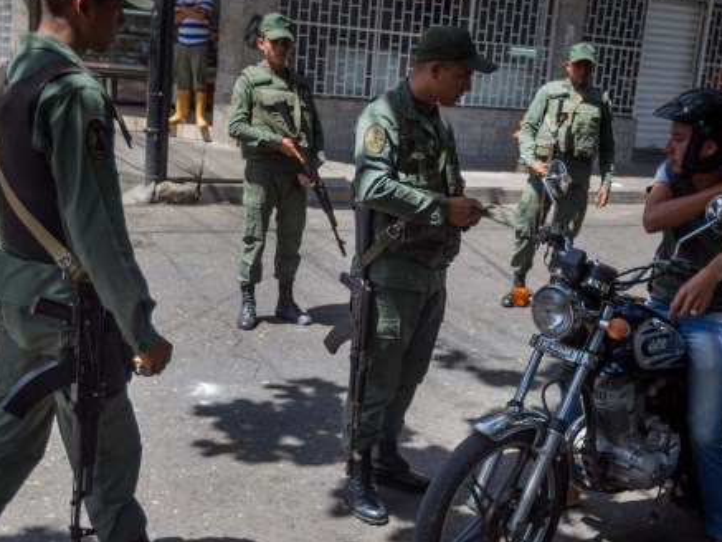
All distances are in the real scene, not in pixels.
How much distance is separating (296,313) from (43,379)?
3488 mm

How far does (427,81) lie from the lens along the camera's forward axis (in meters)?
3.68

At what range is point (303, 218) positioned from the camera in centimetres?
620

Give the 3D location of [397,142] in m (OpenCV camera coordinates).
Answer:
(0.14, -0.49, 3.63)

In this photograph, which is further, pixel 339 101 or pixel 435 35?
pixel 339 101

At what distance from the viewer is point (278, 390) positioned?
5.07m

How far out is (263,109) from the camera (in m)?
5.96

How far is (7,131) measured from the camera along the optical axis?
2664 millimetres

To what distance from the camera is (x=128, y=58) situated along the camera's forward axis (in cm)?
1411

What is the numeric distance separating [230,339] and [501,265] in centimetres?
313

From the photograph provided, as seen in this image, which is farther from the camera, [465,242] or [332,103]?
[332,103]

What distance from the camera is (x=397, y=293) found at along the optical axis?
3.69 meters

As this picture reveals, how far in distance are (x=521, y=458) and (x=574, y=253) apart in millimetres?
724

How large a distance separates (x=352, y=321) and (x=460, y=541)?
0.96 meters

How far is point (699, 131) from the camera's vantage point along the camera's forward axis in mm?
3347

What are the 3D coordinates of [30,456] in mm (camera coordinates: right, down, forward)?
(-1026, 578, 2964)

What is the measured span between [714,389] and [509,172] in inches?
369

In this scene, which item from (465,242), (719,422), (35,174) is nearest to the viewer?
(35,174)

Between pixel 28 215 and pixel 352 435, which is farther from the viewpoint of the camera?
pixel 352 435

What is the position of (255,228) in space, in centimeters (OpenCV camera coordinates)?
(-67, -27, 602)

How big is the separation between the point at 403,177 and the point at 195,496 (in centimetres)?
156

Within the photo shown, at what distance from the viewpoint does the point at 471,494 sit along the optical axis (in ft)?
10.4

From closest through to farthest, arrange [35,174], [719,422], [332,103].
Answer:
1. [35,174]
2. [719,422]
3. [332,103]
